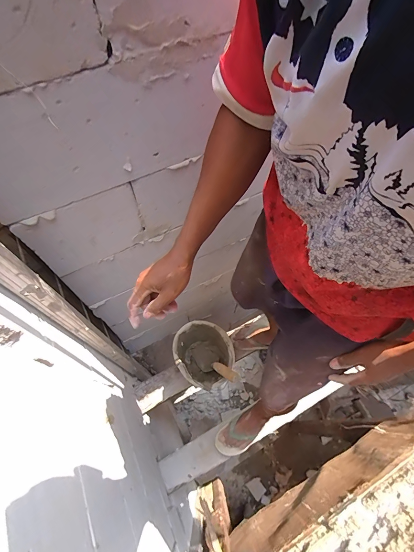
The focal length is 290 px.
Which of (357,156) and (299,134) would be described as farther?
(299,134)

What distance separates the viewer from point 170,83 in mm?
451

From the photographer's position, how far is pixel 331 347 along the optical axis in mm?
546

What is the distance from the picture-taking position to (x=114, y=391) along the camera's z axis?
2.975 feet

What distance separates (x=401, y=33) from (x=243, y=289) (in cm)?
71.7

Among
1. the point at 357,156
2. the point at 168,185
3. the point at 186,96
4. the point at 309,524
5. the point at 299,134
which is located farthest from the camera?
the point at 309,524

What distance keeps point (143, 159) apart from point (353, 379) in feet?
1.84

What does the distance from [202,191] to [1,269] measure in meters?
0.32

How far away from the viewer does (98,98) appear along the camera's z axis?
420mm

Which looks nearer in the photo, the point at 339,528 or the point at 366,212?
the point at 366,212

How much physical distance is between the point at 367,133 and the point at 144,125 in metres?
0.39

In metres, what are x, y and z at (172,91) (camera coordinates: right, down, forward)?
(-0.054, -0.292, 0.462)

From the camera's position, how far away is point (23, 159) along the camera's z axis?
43.3 centimetres

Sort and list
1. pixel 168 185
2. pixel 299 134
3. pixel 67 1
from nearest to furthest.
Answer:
pixel 299 134 < pixel 67 1 < pixel 168 185

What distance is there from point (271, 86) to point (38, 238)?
51.1cm

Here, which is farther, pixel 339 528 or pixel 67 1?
pixel 339 528

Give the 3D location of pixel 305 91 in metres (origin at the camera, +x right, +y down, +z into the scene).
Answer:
(0.074, -0.138, 0.219)

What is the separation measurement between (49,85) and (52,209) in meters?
0.22

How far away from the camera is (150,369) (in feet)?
5.95

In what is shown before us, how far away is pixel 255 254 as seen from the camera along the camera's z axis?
2.424 ft

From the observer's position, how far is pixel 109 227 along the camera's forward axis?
2.131ft

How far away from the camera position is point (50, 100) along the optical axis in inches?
15.37

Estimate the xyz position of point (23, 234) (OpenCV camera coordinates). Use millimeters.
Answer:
(-344, -77, 547)
